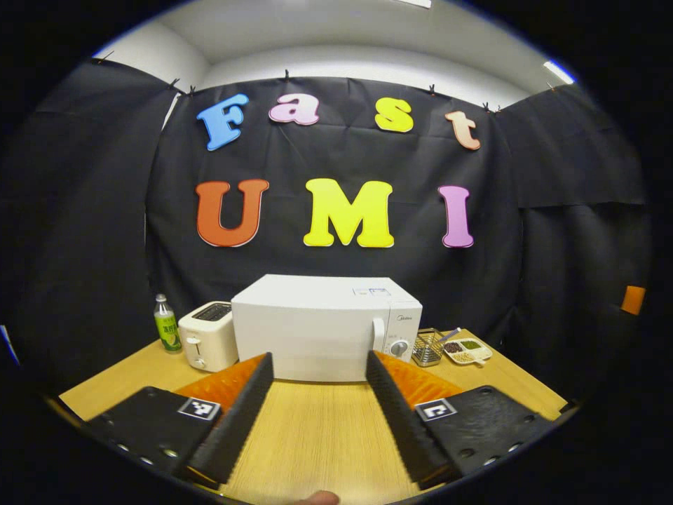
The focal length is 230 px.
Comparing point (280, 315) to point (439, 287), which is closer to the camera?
point (280, 315)

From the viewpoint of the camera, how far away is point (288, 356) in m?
0.419

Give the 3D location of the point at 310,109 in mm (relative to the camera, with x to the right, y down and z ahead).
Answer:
(-103, -708, 784)

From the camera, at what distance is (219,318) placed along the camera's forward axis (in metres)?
0.464

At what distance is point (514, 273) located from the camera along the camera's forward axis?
78.8 centimetres

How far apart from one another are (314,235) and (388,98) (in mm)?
824

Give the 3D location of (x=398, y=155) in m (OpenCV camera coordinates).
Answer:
(0.258, -0.450, 0.816)

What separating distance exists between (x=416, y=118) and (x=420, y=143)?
6.47 inches

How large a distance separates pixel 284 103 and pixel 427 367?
4.049 feet

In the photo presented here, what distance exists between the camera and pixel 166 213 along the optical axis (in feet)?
2.262

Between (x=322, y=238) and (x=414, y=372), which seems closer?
(x=414, y=372)

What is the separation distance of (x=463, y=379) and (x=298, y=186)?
2.881 ft

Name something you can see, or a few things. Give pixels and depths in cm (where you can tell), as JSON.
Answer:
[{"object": "little tray", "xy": [467, 351], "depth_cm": 53.1}, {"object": "door handle", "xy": [378, 334], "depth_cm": 39.4}, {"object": "white microwave oven", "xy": [326, 327], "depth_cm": 41.0}, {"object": "wire basket", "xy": [426, 348]}, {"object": "small bottle", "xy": [166, 332], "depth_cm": 43.8}, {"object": "white toaster", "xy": [207, 345], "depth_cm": 40.1}]

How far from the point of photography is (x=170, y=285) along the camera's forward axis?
28.49 inches

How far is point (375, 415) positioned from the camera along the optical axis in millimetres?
320

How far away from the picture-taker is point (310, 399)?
37.4cm

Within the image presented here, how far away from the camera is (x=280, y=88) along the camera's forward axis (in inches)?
30.27

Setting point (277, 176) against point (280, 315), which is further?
point (277, 176)
